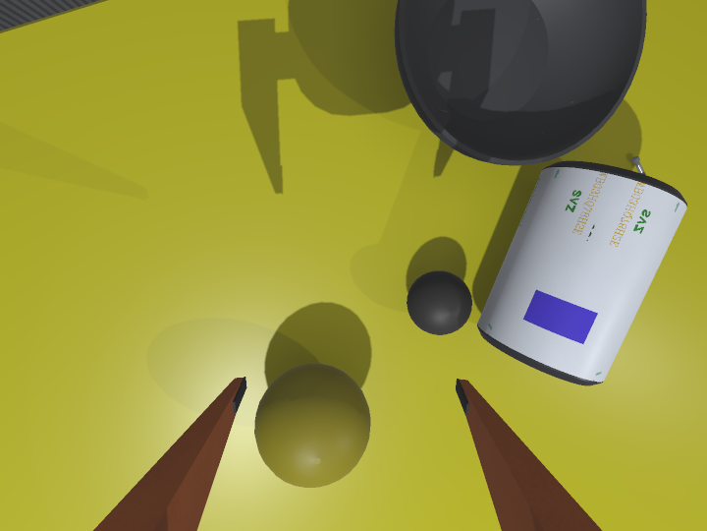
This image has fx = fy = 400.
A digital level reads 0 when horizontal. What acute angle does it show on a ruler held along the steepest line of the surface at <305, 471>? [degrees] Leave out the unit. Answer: 15
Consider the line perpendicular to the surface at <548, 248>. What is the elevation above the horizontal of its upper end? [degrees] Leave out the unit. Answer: 27
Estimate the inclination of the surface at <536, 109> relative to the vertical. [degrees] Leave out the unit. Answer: 56
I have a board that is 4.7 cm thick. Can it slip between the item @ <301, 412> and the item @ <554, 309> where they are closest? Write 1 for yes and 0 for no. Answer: 1
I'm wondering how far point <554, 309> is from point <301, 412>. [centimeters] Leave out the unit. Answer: 14.0
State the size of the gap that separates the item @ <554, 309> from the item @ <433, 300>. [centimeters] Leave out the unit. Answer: 0.8
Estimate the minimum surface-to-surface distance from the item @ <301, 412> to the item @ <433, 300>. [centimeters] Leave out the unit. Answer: 5.0
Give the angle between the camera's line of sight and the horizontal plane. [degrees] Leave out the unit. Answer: 75
